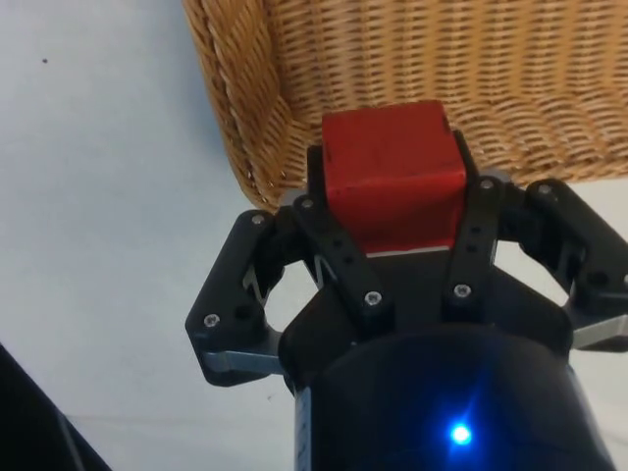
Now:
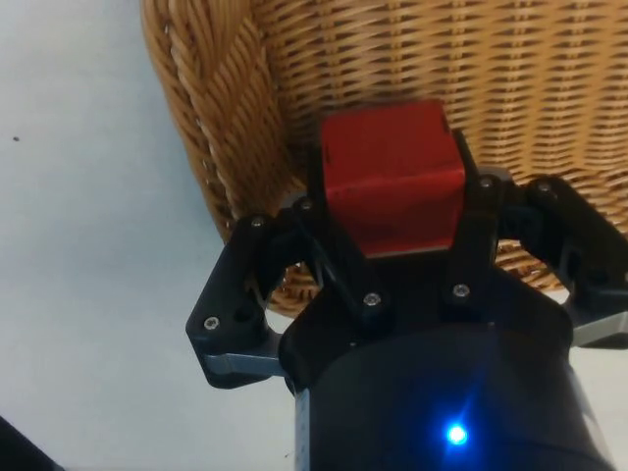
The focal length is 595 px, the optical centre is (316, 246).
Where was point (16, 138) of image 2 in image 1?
[44, 60]
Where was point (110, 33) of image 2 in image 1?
out of view
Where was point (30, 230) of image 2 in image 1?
[51, 151]
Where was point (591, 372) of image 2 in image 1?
hidden
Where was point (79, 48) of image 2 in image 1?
out of view
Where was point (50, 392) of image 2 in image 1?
[55, 323]
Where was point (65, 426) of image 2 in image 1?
[65, 362]
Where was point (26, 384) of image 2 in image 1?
[34, 314]
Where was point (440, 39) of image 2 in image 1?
out of view
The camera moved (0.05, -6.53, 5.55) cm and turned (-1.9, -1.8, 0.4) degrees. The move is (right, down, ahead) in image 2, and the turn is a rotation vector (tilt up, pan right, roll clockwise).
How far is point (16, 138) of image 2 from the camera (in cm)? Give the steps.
In image 1: (44, 60)
Lens distortion: small
With the camera's turn undone = (44, 60) rotated by (1.9, 1.8, -0.4) degrees = (62, 43)
Shift in y = 43 − 138 = -95 px
Pixels from centre = 43 − 246 = -203 px
Depth = (focal length × move down − pixels from centre × move ahead) / shift = (595 × (-6.53) − (-203) × 5.55) / (-95) = (-3885.35 − (-1126.65)) / (-95) = -2758.7 / (-95) = 29.0 cm
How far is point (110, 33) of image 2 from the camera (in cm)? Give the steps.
In image 1: out of view, so can't triangulate
Estimated depth ≈ 25.6 cm
